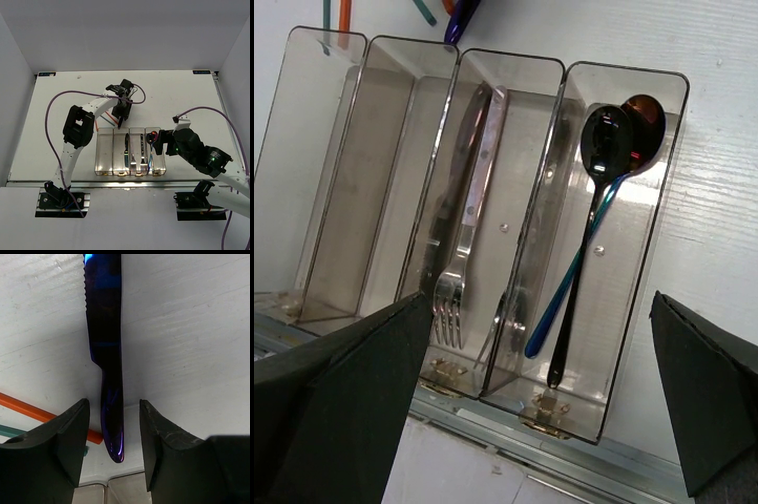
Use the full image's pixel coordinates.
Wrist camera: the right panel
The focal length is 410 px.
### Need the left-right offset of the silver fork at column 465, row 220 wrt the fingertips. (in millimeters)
left by 68

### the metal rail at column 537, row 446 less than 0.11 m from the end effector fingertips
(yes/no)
no

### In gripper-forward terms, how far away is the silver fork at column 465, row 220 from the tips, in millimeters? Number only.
148

